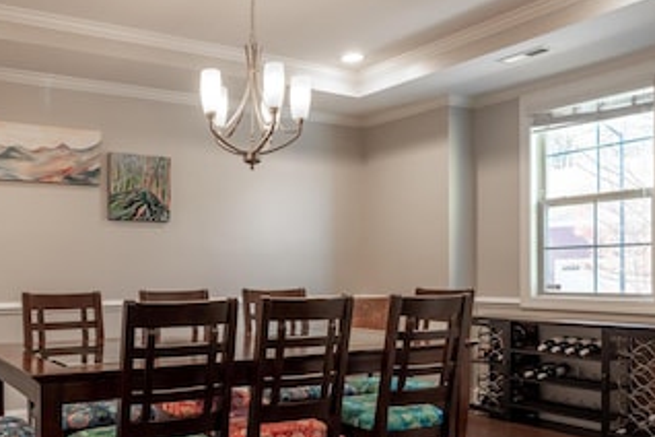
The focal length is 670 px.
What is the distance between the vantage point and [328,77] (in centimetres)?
536

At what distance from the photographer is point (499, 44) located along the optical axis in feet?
15.0

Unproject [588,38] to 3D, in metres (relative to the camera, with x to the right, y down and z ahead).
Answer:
(1.49, -1.04, 4.45)

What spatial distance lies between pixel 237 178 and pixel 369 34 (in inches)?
59.4

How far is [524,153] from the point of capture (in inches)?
214

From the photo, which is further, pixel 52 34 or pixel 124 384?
pixel 52 34

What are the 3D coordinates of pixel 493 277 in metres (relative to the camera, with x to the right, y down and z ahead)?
(1.26, 0.48, 5.58)

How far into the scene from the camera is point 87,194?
461 centimetres

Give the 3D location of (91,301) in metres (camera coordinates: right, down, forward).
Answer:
(-1.24, 0.44, 3.38)

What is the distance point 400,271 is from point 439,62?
5.90 ft

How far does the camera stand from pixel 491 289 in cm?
558

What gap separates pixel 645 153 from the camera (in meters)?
4.88

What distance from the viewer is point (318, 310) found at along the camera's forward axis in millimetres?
2469

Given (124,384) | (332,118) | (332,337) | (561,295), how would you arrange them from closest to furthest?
(124,384) → (332,337) → (561,295) → (332,118)

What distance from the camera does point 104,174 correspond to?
15.4ft

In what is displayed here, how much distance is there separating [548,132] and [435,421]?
10.1ft

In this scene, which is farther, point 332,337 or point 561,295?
point 561,295

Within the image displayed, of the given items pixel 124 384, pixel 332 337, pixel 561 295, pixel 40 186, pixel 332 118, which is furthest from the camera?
pixel 332 118

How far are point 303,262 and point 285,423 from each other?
3.26 m

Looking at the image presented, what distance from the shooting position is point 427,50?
5027mm

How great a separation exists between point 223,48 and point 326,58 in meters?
0.81

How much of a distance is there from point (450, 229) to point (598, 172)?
1080 millimetres

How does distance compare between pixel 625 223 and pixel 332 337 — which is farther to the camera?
pixel 625 223
